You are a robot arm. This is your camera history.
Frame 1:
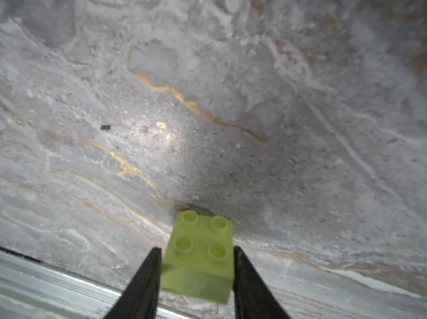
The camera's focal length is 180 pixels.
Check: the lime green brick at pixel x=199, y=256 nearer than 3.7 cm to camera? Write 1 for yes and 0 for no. 0
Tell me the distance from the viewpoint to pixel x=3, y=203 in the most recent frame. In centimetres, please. around 11.4 cm
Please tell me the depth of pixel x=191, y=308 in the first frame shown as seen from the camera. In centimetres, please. around 14.5 cm
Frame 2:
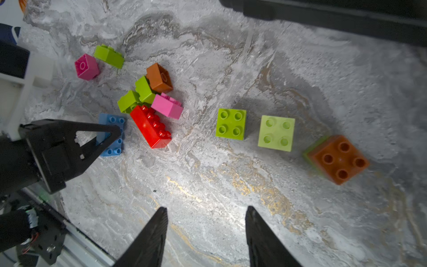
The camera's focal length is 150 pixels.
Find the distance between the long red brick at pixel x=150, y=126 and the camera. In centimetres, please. around 20.9 cm
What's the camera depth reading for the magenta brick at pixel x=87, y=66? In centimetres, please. around 27.2 cm
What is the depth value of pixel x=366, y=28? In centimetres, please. around 15.1 cm
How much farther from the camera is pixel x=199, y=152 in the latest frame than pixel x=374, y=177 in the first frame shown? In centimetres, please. 13.2 cm
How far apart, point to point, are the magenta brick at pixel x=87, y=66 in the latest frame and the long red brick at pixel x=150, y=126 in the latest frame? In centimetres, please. around 18.5 cm
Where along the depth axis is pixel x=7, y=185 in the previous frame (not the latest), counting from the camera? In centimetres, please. around 10.7 cm
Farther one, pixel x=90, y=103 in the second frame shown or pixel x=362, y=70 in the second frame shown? pixel x=90, y=103 in the second frame shown
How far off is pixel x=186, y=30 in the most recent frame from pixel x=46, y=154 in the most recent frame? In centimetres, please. around 23.4 cm
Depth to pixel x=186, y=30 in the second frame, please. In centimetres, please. around 23.6 cm
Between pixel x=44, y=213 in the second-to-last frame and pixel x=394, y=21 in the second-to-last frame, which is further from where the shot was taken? pixel x=44, y=213 in the second-to-last frame
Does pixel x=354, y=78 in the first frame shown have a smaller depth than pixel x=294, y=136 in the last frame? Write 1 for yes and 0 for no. 1
